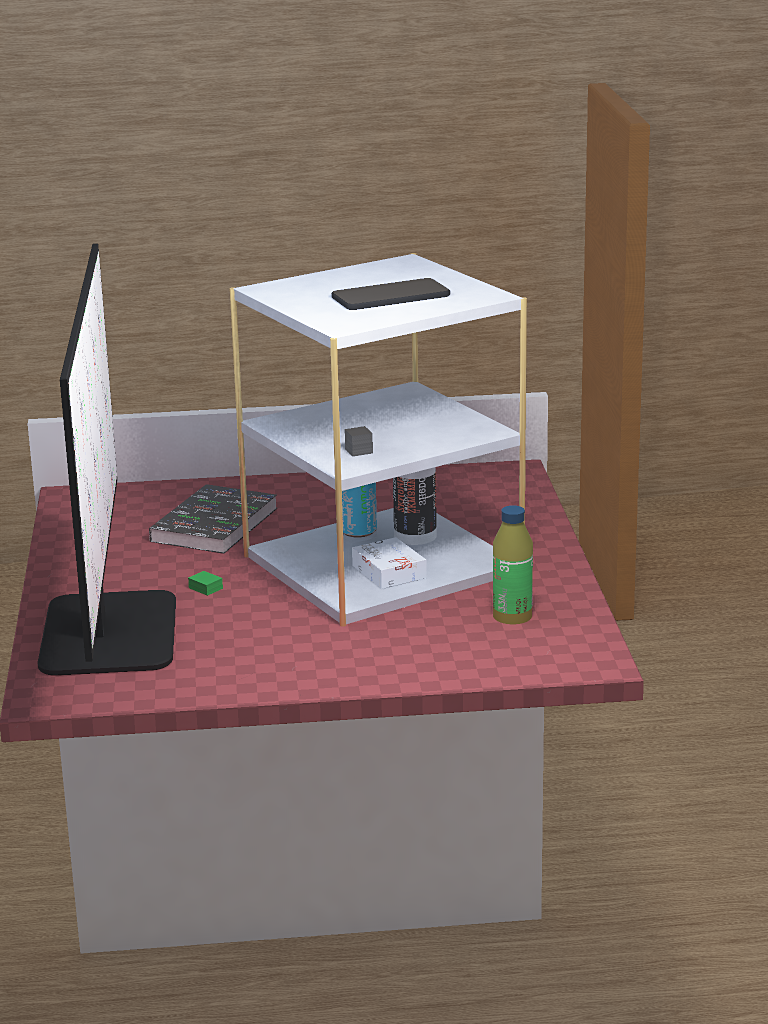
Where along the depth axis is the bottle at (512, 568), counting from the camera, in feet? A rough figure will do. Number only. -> 8
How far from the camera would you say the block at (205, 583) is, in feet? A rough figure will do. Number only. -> 9
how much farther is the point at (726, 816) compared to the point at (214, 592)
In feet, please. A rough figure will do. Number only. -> 3
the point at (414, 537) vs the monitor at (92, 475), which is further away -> point at (414, 537)
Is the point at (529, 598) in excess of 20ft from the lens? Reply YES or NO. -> NO
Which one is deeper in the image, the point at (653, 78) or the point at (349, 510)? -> point at (653, 78)
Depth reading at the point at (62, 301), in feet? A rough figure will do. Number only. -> 15
